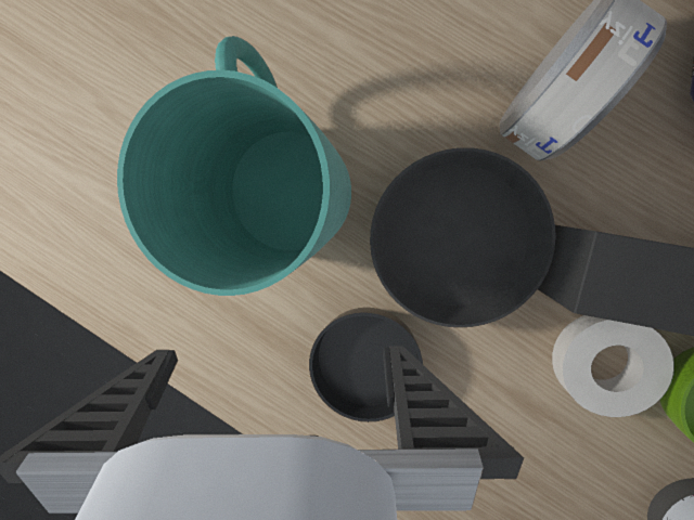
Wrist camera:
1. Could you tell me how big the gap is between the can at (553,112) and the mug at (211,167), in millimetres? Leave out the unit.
93
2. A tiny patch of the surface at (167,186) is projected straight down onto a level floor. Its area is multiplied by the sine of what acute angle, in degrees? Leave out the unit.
2
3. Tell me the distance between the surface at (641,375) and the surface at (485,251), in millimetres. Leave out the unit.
126
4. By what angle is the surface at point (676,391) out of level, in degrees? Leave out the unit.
87
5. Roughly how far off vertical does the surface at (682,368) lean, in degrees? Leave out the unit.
5
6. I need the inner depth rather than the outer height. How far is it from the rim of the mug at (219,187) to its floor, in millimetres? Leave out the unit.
113
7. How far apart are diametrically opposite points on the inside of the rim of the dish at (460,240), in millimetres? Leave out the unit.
109
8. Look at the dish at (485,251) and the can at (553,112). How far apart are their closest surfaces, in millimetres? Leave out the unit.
8
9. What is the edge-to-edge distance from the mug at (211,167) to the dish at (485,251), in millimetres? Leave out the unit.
18
